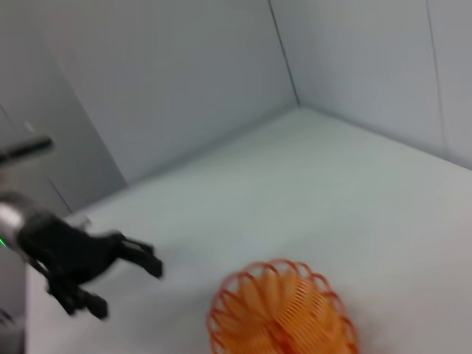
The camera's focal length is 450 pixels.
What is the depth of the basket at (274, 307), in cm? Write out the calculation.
True span ≈ 13.5 cm
Opposite edges: (212, 306), (344, 306)
Span in the image = 344 − 212 = 132 px
Distance = focal length × true span ÷ span in the image = 450 × 13.5 ÷ 132 = 46.0 cm
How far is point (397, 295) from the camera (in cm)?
45.9
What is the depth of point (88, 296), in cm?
44.1
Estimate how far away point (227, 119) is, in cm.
95.5
